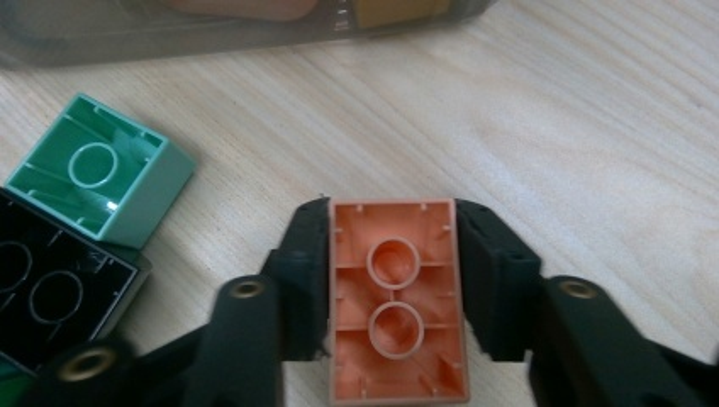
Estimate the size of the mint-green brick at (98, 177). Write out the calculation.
Actual size ≈ 3.2 cm
Edges: (69, 225), (135, 120)
Apparent size = sqrt((135 - 69)^2 + (225 - 120)^2) = 124 px
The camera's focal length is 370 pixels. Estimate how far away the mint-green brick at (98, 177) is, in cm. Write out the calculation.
Distance from the camera = focal length * actual size / apparent size = 370 * 3.2 / 124 = 9.5 cm
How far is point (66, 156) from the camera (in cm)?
10.5
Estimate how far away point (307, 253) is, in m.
0.07
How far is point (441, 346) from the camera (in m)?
0.08
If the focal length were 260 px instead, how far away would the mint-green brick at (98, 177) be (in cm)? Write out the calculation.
Distance from the camera = focal length * actual size / apparent size = 260 * 3.2 / 124 = 6.7 cm
